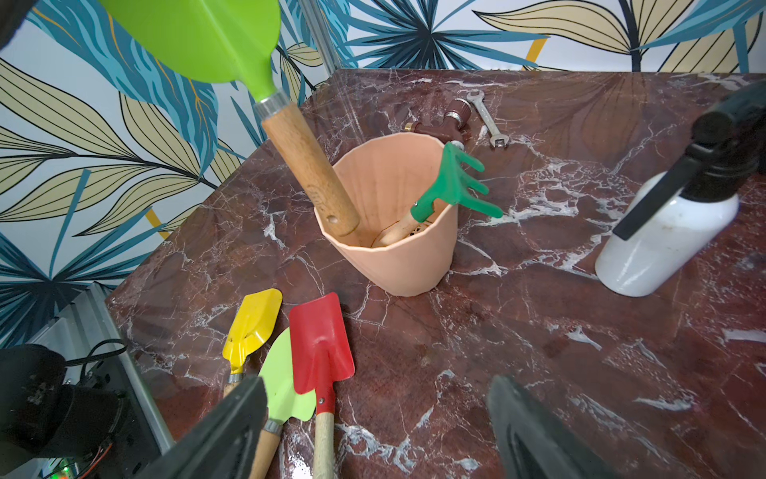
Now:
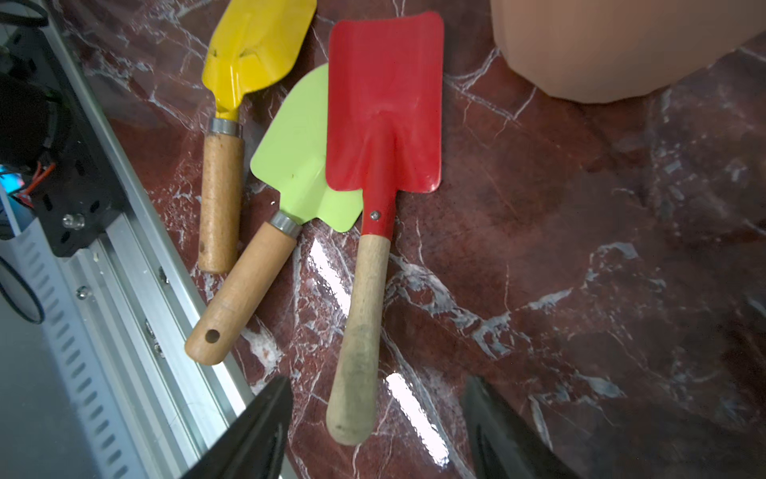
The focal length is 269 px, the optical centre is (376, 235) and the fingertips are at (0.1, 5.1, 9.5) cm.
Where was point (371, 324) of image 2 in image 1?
[326, 471]
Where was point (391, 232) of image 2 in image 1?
[333, 409]
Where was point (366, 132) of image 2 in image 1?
[312, 355]
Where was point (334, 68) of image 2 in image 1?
[293, 328]
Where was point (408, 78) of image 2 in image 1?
[328, 322]
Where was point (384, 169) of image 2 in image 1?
[324, 372]
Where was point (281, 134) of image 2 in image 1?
[267, 371]
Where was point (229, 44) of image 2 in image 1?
[238, 333]
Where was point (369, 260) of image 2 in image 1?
[320, 429]
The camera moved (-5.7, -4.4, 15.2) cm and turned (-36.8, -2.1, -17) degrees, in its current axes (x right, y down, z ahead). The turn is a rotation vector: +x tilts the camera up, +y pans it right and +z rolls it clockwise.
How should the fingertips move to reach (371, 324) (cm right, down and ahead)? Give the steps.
Same point in image 1: (326, 471)
Lens distortion: small, but non-square pixels can throw off triangulation
Estimated depth: about 13.0 cm
Right of the camera: about -0.2 cm
Down from the camera: about 4.0 cm
From the fingertips = (right, down, depth) - fingertips = (-0.2, 4.0, 13.0) - (0.1, 5.1, 9.5) = (-0.3, -1.1, 3.5) cm
Between the fingers? no
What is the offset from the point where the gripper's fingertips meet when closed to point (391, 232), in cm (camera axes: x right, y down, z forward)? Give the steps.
Same point in image 1: (333, 409)
Lens distortion: small, but non-square pixels can throw off triangulation
Estimated depth: about 15.0 cm
Right of the camera = (x - centre x) * depth / focal length = (391 - 376) * 15.0 / 269 = 0.8 cm
Down from the camera = (y - centre y) * depth / focal length = (232 - 235) * 15.0 / 269 = -0.2 cm
From the fingertips = (right, down, depth) - fingertips = (0.8, -0.2, 15.0) - (0.1, 5.1, 9.5) = (0.7, -5.3, 5.5) cm
Between the fingers? no
